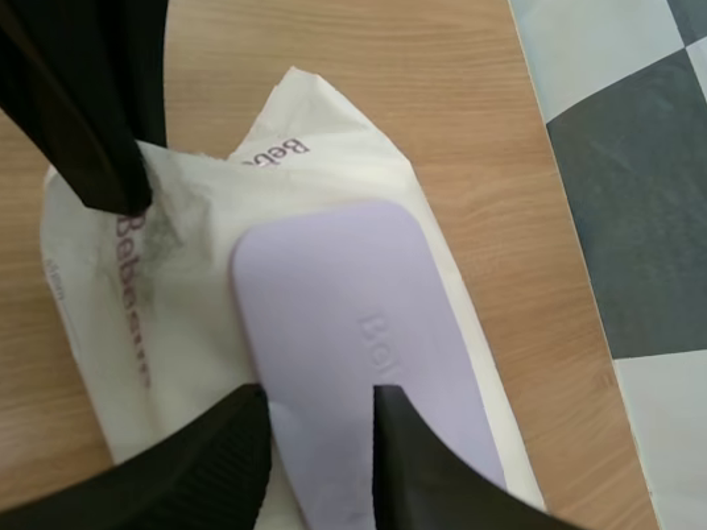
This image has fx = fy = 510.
Between point x=219, y=450 and the lid at x=352, y=299, how much farther out is the latter?
A: 27 millimetres
B: 51 millimetres
-> B
What's the 3D distance the lid at x=352, y=299 to point x=12, y=211?
A: 712 millimetres
B: 131 millimetres
C: 405 millimetres
D: 230 millimetres
-> B
Is point x=544, y=88 nearer the camera than point x=480, y=234 is?
A: No
B: Yes
-> A
Compute the depth of point x=677, y=141 in camera coordinates.
A: 262 millimetres
B: 965 millimetres
C: 503 millimetres
D: 137 millimetres
-> A
Say the depth of point x=9, y=339.
A: 265 millimetres
B: 176 millimetres
-> B
Can you tell me whether point x=326, y=340 or point x=12, y=211 is closer to the camera?
A: point x=12, y=211
B: point x=326, y=340
-> B
